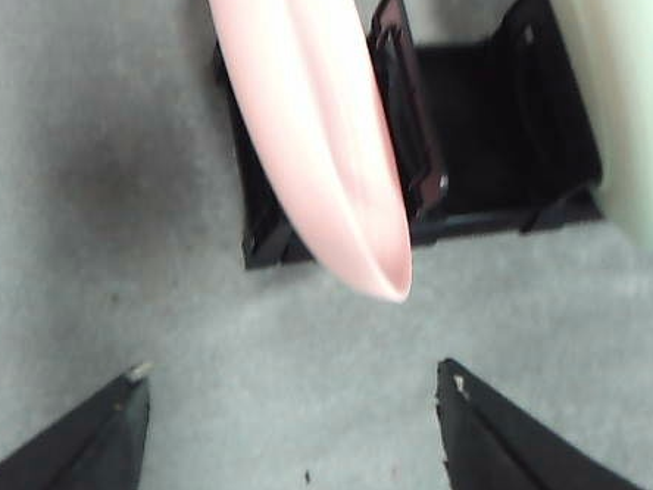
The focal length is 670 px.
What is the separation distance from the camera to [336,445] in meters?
0.330

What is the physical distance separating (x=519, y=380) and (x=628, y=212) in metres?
0.112

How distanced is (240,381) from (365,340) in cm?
6.8

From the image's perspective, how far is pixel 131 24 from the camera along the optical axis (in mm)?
361

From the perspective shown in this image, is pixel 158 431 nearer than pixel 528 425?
No

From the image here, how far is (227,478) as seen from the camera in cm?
31.1

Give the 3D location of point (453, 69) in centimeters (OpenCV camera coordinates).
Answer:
(7.6, -10.5, 39.9)

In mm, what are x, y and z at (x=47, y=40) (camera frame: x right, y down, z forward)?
(-147, -108, 345)

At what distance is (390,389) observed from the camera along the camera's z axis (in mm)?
345

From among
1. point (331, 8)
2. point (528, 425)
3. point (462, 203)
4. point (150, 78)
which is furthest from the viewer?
point (462, 203)

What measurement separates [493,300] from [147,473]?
20.0 cm

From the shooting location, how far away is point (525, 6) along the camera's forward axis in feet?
1.146

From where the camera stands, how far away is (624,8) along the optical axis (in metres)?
0.245

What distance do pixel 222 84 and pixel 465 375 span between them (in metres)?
0.284

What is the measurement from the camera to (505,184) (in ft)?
1.274

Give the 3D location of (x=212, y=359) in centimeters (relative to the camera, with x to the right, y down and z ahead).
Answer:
(-5.5, 5.6, 32.4)

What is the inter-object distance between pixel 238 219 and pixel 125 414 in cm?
24.5

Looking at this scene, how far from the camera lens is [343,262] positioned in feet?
0.622

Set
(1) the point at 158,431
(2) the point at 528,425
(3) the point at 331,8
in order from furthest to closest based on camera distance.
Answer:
(1) the point at 158,431
(3) the point at 331,8
(2) the point at 528,425

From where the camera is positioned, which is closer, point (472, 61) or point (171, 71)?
point (171, 71)

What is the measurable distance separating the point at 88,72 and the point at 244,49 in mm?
207

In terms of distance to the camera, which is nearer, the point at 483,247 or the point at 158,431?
the point at 158,431

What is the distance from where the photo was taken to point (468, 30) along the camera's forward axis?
425mm
